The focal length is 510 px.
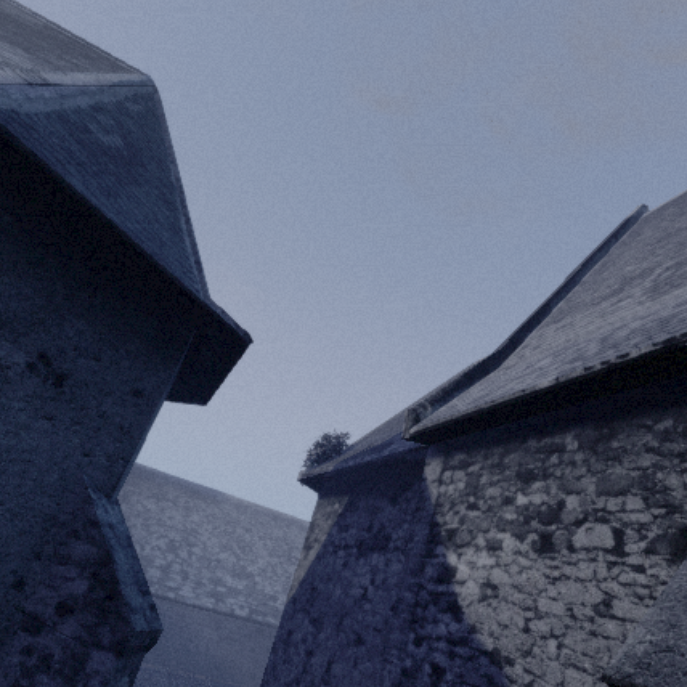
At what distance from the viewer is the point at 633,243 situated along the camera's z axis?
8.78 meters

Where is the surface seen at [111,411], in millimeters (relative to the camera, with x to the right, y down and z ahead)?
(-2459, 722, 5782)

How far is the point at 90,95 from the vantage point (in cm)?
672

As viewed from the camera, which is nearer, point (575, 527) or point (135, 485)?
point (575, 527)

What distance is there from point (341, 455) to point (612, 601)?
29.8ft

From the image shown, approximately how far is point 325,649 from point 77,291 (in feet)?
23.1

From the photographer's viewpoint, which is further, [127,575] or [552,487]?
[127,575]

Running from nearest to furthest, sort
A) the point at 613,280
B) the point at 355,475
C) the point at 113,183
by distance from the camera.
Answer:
the point at 113,183
the point at 613,280
the point at 355,475

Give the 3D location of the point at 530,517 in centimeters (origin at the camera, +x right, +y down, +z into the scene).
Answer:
(176, 162, 471)

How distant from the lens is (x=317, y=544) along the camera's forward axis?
11218 mm

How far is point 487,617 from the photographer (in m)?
4.73

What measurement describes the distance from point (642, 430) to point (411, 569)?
3428 mm

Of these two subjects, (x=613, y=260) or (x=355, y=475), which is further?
(x=355, y=475)

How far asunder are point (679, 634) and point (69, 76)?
25.7ft

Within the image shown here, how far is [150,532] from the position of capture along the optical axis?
30438 mm

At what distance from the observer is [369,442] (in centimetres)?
1156

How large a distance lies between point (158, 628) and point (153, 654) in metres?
25.5

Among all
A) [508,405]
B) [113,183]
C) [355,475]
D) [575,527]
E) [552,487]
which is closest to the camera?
[575,527]

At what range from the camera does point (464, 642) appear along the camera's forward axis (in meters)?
4.87

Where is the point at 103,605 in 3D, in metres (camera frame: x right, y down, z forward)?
(-2.17, 2.40, 5.01)

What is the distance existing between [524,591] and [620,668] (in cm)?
220

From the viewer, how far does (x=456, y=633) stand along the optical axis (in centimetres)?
503

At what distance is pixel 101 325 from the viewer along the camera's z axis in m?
5.65
